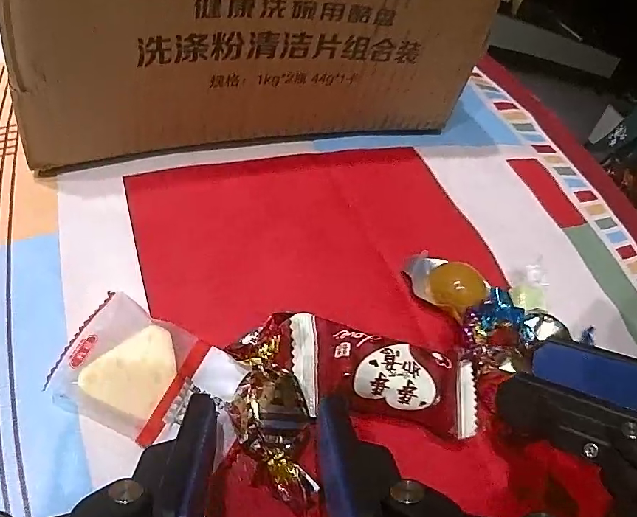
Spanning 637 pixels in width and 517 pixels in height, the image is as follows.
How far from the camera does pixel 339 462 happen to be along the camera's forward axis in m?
0.086

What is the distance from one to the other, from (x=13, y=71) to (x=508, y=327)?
0.672 ft

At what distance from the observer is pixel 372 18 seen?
18.0 cm

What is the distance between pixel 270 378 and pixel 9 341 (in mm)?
91

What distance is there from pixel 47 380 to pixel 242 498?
0.236 ft

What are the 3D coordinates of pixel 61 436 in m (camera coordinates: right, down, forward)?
(-0.076, 0.053, 0.113)

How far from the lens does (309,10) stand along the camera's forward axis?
0.546 ft

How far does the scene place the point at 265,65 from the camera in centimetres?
18.1

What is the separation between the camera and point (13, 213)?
159mm

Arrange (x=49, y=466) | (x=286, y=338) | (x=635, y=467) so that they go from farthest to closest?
(x=286, y=338), (x=49, y=466), (x=635, y=467)

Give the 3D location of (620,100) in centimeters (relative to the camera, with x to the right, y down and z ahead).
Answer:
(250.2, -132.1, 296.1)

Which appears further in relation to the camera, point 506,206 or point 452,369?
point 506,206

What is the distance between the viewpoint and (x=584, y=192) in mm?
281

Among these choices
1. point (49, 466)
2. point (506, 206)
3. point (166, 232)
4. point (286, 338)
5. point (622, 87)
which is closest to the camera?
point (49, 466)

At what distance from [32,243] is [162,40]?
9.4 cm

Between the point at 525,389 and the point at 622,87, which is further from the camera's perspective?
the point at 622,87

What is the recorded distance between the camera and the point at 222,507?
114 mm

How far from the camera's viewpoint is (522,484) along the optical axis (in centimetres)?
13.9

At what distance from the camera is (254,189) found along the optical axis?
197 mm

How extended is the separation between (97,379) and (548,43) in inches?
117.33

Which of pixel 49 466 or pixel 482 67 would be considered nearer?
pixel 49 466

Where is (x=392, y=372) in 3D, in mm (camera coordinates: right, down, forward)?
(23, 34, 135)

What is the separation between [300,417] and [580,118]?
286.5cm
